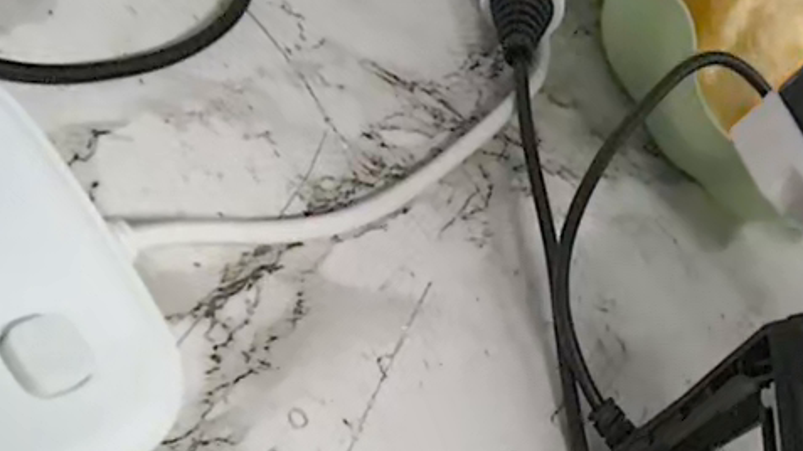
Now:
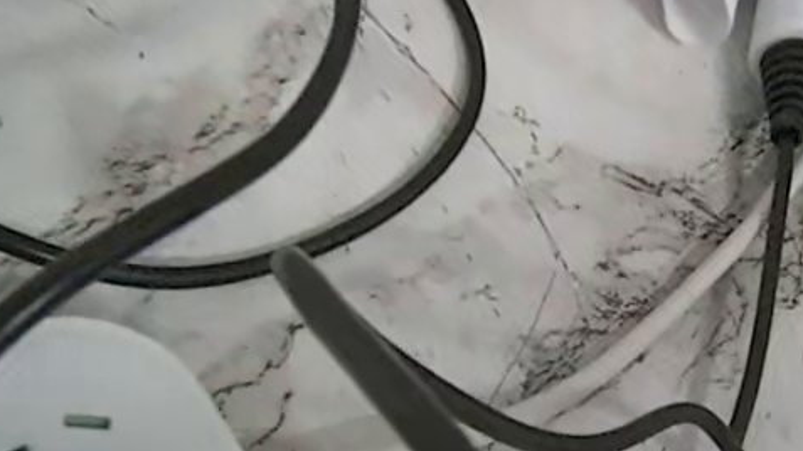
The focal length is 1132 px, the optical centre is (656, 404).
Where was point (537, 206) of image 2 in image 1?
[307, 79]
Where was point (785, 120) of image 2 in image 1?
[516, 41]
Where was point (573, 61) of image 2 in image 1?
out of view
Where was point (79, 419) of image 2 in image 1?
out of view
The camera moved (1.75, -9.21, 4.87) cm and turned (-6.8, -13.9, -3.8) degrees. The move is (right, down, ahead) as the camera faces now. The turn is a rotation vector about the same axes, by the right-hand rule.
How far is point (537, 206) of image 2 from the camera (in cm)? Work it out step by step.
Same point in image 1: (307, 79)
Lens distortion: small, but non-square pixels can throw off triangulation
Estimated depth: about 30.6 cm
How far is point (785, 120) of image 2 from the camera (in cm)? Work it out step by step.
Same point in image 1: (516, 41)
Lens distortion: small, but non-square pixels can throw off triangulation
Estimated depth: about 34.8 cm
